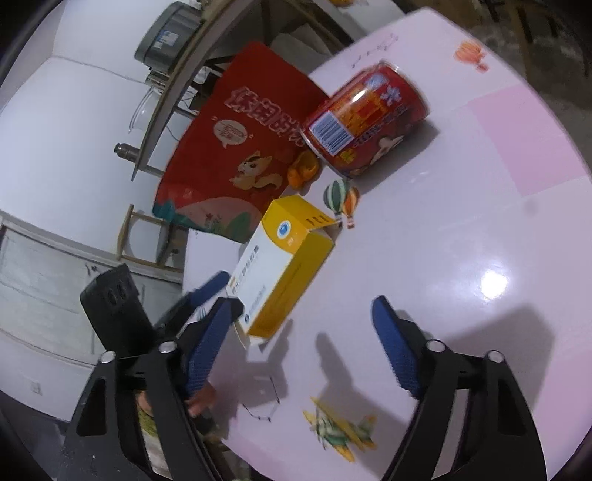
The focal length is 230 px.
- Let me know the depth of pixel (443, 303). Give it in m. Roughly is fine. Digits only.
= 0.11
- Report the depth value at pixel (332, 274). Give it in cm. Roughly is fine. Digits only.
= 17
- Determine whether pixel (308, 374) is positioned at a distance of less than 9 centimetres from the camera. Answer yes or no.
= no
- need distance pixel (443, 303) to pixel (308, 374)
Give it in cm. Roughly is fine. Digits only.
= 11
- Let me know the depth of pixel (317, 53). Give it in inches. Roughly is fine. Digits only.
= 33
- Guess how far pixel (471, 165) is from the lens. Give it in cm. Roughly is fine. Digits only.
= 11
